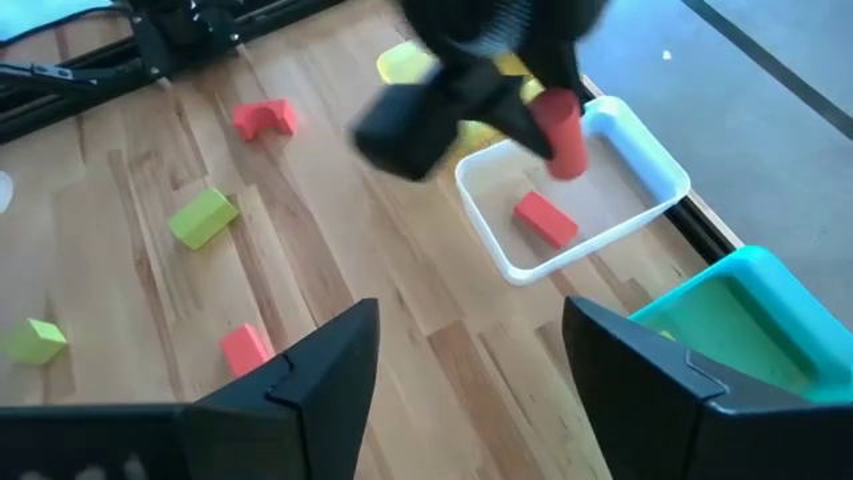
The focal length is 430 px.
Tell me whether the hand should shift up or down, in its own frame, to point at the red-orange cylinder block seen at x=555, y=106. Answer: Up.
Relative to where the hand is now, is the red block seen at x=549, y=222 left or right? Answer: Right.
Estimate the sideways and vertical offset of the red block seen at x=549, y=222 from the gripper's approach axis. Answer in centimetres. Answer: Right by 10.3 centimetres; down by 7.7 centimetres.
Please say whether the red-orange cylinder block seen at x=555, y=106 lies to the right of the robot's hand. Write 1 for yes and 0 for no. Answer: 1
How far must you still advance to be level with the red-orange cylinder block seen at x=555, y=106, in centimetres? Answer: ~19.3 centimetres.
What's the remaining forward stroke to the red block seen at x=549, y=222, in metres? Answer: ~0.314 metres.
